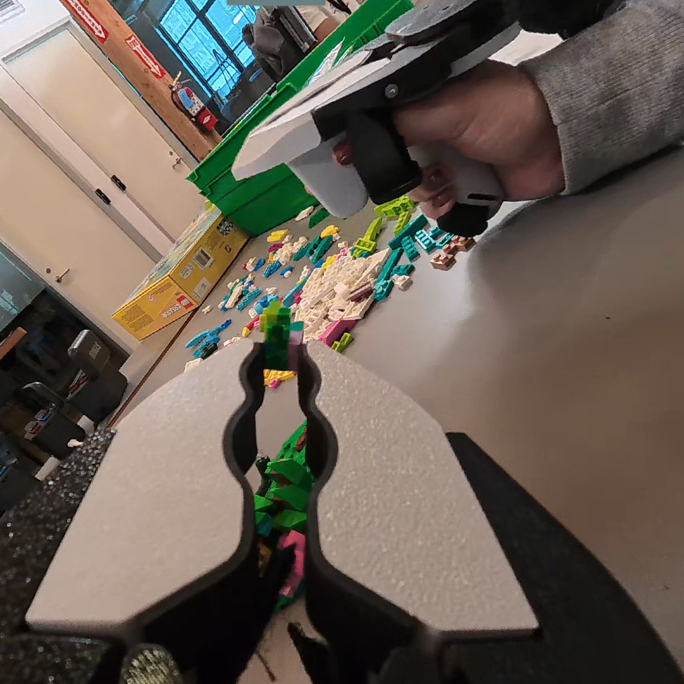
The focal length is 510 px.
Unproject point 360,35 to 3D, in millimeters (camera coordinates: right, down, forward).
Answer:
(13, -375, 679)

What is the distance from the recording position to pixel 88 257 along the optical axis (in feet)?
13.838

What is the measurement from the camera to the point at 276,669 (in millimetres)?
177

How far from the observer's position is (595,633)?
0.065 meters

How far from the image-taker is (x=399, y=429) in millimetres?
97

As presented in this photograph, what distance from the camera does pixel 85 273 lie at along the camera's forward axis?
4.160 m

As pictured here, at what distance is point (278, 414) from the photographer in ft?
1.060

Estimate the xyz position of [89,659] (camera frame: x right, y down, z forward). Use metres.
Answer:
(-0.030, 0.037, 0.053)

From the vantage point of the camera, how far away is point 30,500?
2.85 inches

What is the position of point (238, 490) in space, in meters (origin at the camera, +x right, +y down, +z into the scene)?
(-0.017, 0.024, 0.079)

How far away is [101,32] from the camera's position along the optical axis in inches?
131.72

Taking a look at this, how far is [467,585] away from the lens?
0.069 metres
